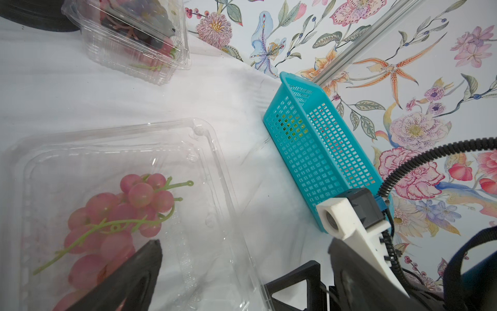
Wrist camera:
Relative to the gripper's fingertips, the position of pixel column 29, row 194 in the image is higher.
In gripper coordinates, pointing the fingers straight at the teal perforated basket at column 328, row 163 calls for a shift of 14.6 cm to the right and 6.9 cm down.
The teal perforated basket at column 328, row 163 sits 26.0 cm from the gripper's fingertips.
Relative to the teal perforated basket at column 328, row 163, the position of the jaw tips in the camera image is lower.
